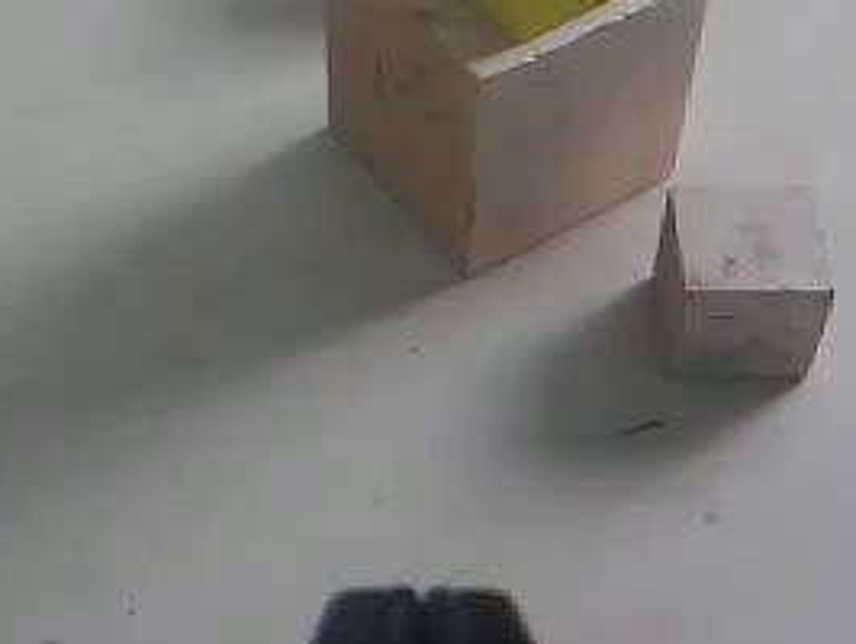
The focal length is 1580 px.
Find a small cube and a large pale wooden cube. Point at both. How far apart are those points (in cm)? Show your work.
Small cube: at (741, 284), depth ≈ 42.0 cm
Large pale wooden cube: at (506, 140), depth ≈ 43.4 cm
Offset in the image plane ≈ 7.3 cm
Depth offset = 43.4 - 42.0 = 1.4 cm
Total distance = sqrt(offset in the image plane^2 + depth offset^2) = sqrt(7.3^2 + 1.4^2) = 7.4 cm
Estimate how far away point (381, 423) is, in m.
0.436
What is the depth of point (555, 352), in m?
0.453
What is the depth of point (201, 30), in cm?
54.2
